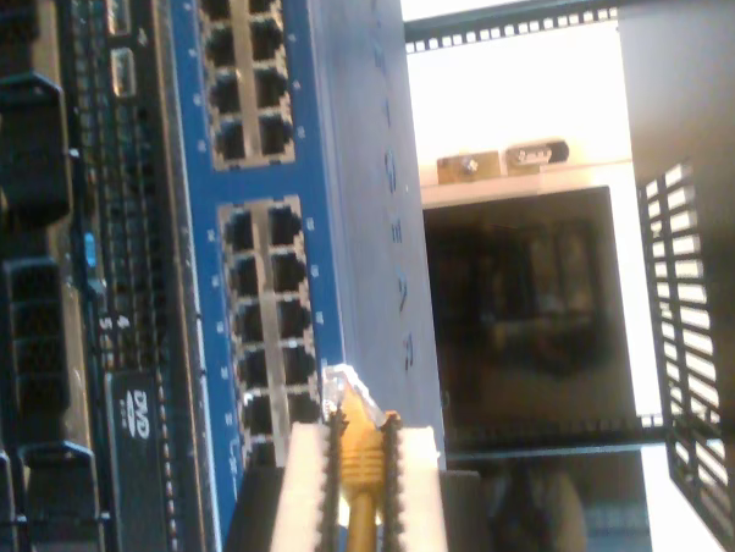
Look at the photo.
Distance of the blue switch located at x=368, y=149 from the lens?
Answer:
11 in
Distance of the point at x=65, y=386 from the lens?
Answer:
8 in
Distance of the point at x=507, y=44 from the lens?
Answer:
32 in
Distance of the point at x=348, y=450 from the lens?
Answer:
5 in
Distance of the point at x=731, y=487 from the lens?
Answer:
16 in
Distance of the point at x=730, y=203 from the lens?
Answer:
14 in
